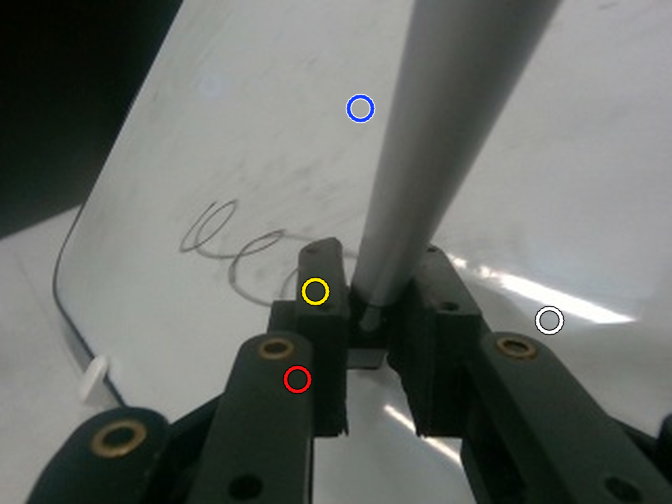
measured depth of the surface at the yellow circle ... 0.085 meters.
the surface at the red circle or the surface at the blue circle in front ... The surface at the red circle.
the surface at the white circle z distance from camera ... 0.099 meters.
